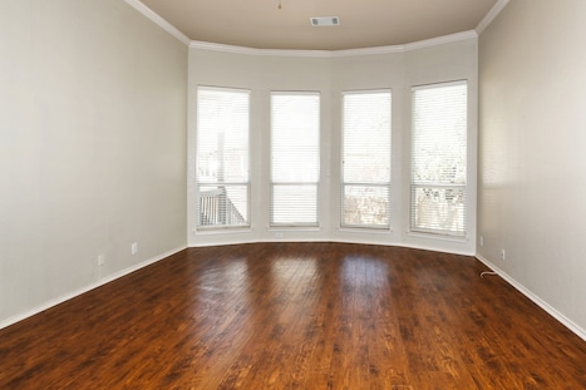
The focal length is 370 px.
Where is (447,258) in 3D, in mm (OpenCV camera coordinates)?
(2159, 886, 5029)

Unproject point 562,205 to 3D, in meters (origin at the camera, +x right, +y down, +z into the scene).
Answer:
(2.19, 0.08, 2.80)

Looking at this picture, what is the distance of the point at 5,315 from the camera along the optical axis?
10.5 feet

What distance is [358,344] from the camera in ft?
8.83

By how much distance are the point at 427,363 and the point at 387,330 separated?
0.52 meters

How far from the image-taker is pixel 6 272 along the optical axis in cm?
319

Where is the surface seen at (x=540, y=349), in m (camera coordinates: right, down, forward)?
(1.72, 1.07, 2.48)

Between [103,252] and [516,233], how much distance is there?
4422 millimetres

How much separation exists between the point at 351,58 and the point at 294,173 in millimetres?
2172

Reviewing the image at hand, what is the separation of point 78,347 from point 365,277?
2.74 meters

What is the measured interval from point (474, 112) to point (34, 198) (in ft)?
17.1

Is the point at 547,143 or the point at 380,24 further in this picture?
the point at 380,24

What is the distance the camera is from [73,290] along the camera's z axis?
3.88 m

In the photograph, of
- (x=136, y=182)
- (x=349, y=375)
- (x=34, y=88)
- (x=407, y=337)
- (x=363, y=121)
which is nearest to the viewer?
(x=349, y=375)

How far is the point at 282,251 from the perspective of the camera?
5.71 m

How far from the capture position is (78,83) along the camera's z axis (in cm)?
380

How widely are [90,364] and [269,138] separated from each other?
14.1 feet

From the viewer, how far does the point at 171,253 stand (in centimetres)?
557

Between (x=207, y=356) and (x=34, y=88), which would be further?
(x=34, y=88)

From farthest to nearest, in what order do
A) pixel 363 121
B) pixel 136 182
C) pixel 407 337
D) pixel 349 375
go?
pixel 363 121
pixel 136 182
pixel 407 337
pixel 349 375

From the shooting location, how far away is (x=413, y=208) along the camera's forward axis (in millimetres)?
5755

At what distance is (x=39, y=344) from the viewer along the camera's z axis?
9.54 ft

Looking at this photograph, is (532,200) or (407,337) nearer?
(407,337)
